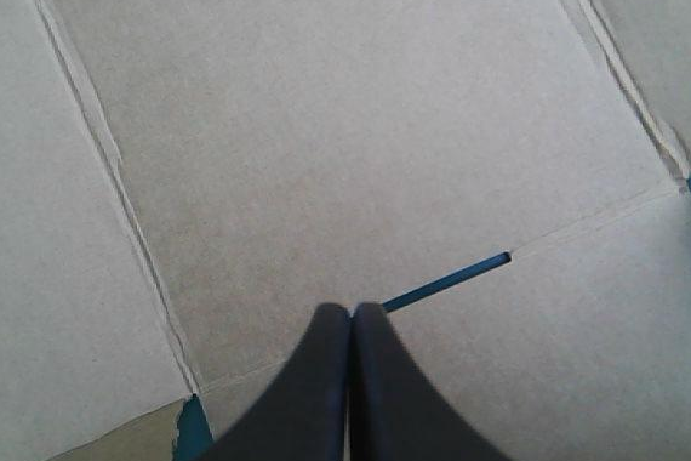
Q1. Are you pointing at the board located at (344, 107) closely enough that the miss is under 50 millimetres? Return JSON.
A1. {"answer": true}

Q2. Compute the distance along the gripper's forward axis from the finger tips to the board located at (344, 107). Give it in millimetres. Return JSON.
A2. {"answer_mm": 106}

